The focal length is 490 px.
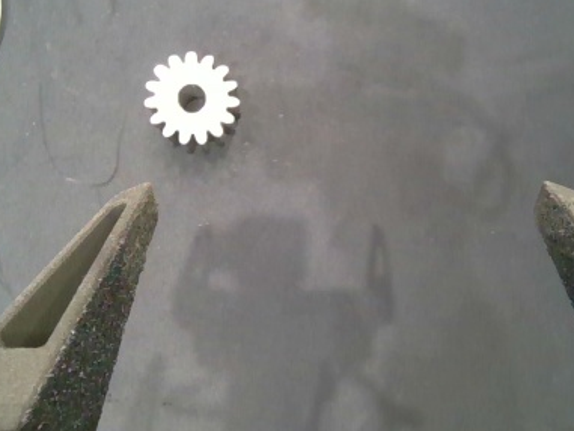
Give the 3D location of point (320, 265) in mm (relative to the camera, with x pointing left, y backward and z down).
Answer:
(-20, -298, 31)

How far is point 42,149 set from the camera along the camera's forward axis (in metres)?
0.290

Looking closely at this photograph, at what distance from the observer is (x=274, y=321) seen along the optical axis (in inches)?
11.68

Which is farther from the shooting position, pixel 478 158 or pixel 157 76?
pixel 478 158

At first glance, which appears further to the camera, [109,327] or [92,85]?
[92,85]

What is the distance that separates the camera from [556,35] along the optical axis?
306 mm

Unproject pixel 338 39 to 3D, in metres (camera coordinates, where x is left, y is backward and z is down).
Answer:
(-0.031, -0.299, -0.107)

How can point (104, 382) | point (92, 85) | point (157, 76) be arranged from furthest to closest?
point (92, 85) > point (157, 76) > point (104, 382)

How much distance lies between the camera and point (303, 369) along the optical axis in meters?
0.297

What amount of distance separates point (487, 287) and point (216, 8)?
0.239 metres

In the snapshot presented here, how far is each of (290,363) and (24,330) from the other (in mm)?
230

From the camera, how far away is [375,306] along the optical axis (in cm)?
29.9

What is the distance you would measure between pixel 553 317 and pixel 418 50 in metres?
0.189

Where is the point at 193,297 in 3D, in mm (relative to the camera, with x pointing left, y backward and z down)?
(56, -294, 49)

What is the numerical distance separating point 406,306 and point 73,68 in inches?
9.66

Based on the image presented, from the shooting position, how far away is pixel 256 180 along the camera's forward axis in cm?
29.6

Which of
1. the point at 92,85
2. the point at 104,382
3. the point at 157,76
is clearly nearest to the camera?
the point at 104,382

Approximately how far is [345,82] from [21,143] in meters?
0.195

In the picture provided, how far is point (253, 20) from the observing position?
0.296 meters

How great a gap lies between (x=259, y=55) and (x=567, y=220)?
0.226 meters

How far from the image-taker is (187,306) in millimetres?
294

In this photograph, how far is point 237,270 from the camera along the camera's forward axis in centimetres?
29.5

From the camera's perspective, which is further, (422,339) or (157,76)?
(422,339)
